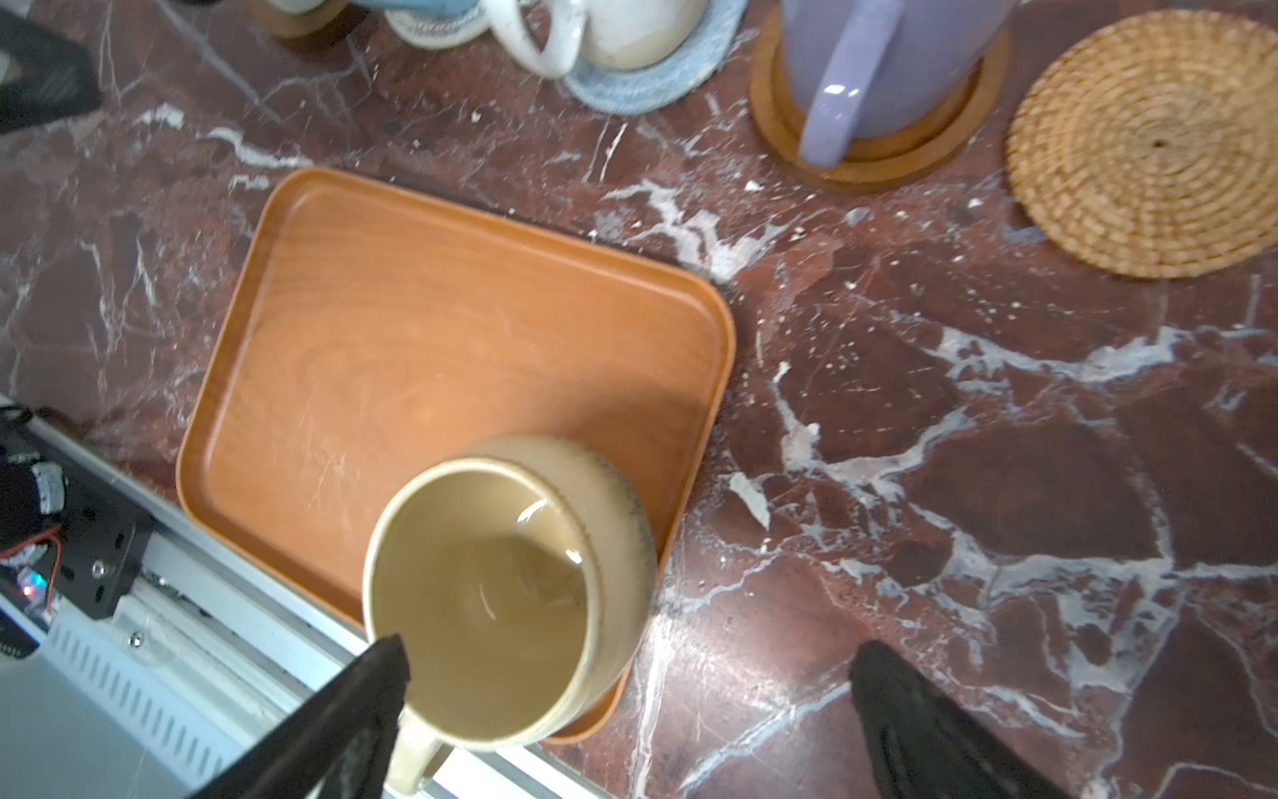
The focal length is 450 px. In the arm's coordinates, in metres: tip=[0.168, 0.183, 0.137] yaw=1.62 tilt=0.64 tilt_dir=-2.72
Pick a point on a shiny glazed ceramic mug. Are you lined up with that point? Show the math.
Shiny glazed ceramic mug: at (616, 511)
Where the gripper would land, going straight down: (687, 546)
Error right in the image: about -0.016 m
Error up in the image: about 0.023 m
Image right, in the arm's axes = (cos(yaw), sin(yaw)) = (cos(1.62), sin(1.62)) = (-0.049, 0.999)
Image up, in the arm's axes = (-sin(yaw), cos(yaw)) = (-0.999, -0.049)
Move = error right * image right + error up * image up = -0.016 * (-0.049, 0.999) + 0.023 * (-0.999, -0.049) = (-0.022, -0.017) m
Target = tip + move = (0.168, 0.183) + (-0.022, -0.017) = (0.146, 0.166) m
Length of the move = sqrt((-0.022)^2 + (-0.017)^2) = 0.028 m
Lined up (within 0.02 m)? 0.028 >= 0.02, so no
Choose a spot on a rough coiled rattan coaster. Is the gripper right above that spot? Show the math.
Rough coiled rattan coaster: at (1149, 145)
Where the gripper would land, going straight down: (687, 546)
Error right in the image: about 0.194 m
Error up in the image: about 0.159 m
Image right, in the arm's axes = (cos(yaw), sin(yaw)) = (cos(1.62), sin(1.62)) = (-0.049, 0.999)
Image up, in the arm's axes = (-sin(yaw), cos(yaw)) = (-0.999, -0.049)
Move = error right * image right + error up * image up = 0.194 * (-0.049, 0.999) + 0.159 * (-0.999, -0.049) = (-0.168, 0.186) m
Target = tip + move = (0.168, 0.183) + (-0.168, 0.186) = (0.000, 0.369) m
Length of the move = sqrt((-0.168)^2 + 0.186^2) = 0.251 m
Lined up (within 0.02 m)? 0.251 >= 0.02, so no
